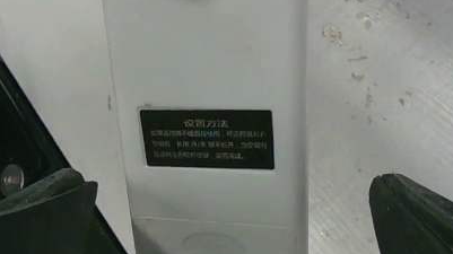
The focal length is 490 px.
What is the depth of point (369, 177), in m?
0.309
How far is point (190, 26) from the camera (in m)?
0.123
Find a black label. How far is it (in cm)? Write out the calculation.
Position in the image: (214, 139)
Endpoints: (143, 138), (272, 140)
Span in pixels = √((272 − 143)² + (140 − 138)²) = 129 px
Actual span ≈ 3.6 cm
Depth = focal length × actual span / span in pixels = 490 × 3.6 / 129 = 13.7 cm
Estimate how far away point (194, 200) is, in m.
0.140
